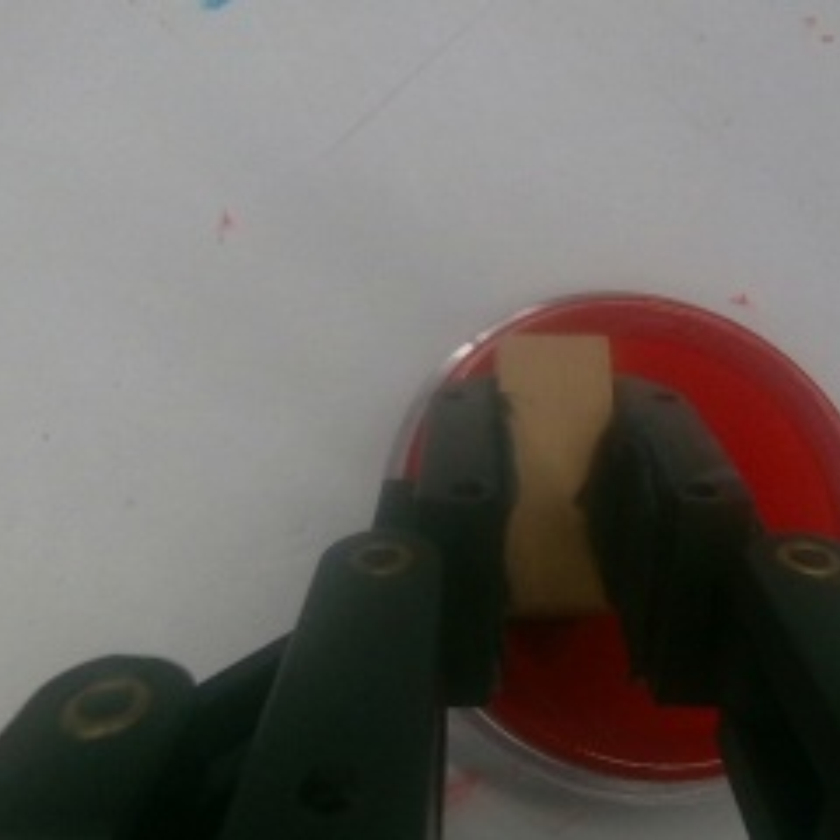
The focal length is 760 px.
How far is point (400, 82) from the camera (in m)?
0.161
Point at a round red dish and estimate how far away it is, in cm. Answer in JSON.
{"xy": [575, 708], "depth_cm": 10.4}
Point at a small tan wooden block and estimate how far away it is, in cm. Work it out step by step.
Location: (554, 376)
Edge pixels: (554, 337), (554, 614)
Size in the image = 614 - 337 = 277 px
Real size ≈ 3.5 cm
Depth = focal length * real size / size in the image = 760 * 3.5 / 277 = 9.6 cm
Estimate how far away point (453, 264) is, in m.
0.147
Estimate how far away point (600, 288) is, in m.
0.148
